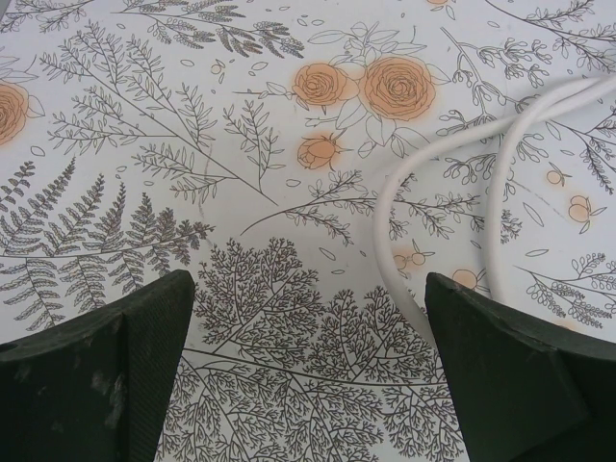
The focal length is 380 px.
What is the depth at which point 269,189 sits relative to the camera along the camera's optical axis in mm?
186

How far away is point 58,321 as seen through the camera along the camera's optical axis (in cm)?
17.2

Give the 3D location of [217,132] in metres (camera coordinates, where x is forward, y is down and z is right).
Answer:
(0.195, -0.052, -0.045)

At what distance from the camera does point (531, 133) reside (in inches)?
7.49

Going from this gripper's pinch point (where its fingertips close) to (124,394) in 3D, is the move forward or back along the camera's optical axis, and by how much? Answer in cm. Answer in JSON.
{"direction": "back", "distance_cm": 5.5}

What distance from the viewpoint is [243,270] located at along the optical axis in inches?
6.93

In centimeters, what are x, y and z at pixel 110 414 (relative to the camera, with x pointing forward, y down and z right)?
(8.8, 4.3, -4.6)

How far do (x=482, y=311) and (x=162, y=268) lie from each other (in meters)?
0.138

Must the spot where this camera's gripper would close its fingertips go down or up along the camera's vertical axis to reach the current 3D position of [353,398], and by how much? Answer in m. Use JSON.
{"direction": "down", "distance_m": 0.053}

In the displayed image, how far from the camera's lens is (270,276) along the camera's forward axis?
0.574 feet

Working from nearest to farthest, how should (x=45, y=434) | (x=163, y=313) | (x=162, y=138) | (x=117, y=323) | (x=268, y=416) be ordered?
(x=45, y=434) < (x=117, y=323) < (x=163, y=313) < (x=268, y=416) < (x=162, y=138)

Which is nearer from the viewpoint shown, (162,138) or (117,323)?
(117,323)

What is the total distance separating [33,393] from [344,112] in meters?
0.174

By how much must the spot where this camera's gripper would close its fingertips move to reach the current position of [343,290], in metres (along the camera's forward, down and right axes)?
(0.023, 0.008, 0.016)

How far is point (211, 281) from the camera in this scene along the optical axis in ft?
0.574

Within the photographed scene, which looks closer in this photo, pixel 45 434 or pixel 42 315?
pixel 45 434

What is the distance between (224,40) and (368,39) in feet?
0.262

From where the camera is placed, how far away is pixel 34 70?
0.684 ft

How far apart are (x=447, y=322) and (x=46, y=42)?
0.255 meters

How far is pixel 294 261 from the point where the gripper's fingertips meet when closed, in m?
0.028

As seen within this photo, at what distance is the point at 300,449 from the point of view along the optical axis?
156 mm

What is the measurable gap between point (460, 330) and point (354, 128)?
11.7 centimetres

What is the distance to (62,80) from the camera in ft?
0.677

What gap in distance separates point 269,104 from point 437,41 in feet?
0.325

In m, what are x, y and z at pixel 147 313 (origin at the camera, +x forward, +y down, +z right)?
(0.107, 0.023, -0.045)

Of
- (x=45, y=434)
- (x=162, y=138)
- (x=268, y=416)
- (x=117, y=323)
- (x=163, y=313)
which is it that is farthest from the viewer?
(x=162, y=138)

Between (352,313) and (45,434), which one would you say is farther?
(352,313)
